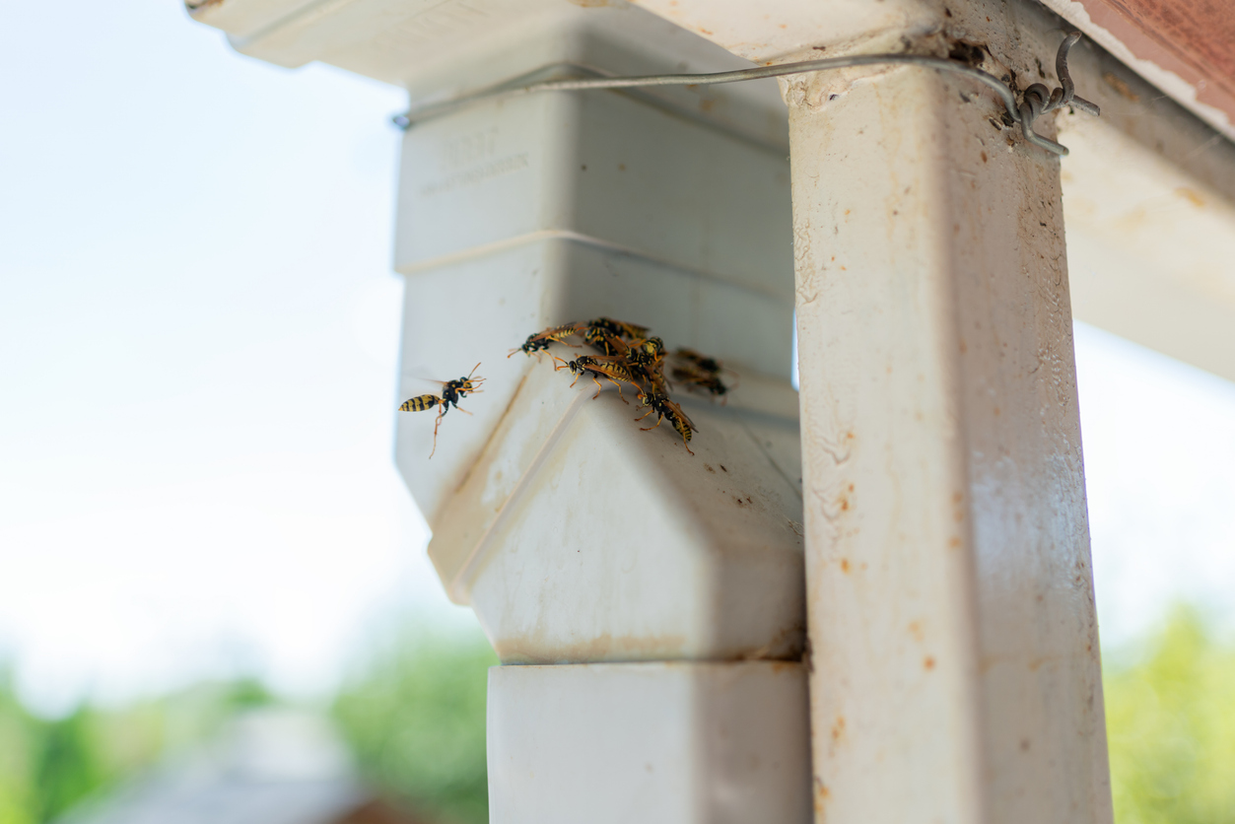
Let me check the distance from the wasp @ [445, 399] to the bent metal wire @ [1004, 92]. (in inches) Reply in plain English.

In the real scene, the wasp @ [445, 399] and the bent metal wire @ [1004, 92] are separated by 5 in, point to point.

